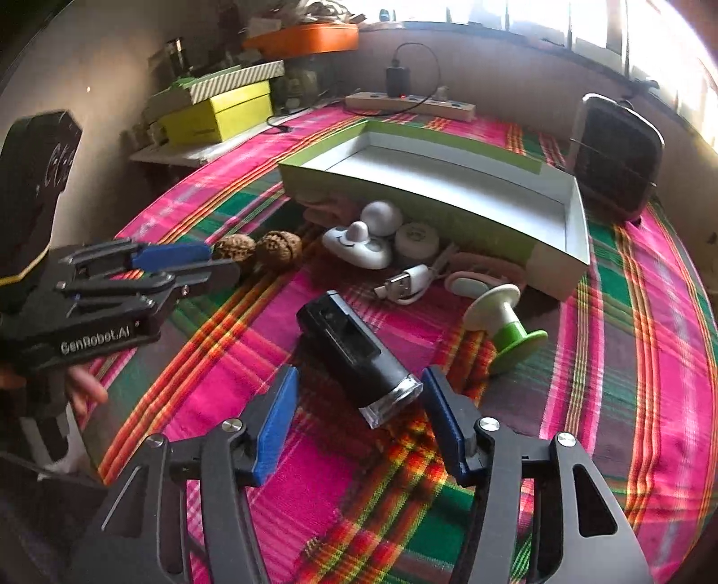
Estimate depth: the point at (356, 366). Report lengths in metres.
It's 0.109 metres away.

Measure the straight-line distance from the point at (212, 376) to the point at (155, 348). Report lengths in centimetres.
My estimate is 5.7 centimetres.

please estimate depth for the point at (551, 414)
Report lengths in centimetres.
Looks like 10.4 centimetres.

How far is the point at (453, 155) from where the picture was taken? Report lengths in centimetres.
It's about 25.3 centimetres away.

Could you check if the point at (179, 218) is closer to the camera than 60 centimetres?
yes

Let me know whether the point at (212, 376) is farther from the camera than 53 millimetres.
yes

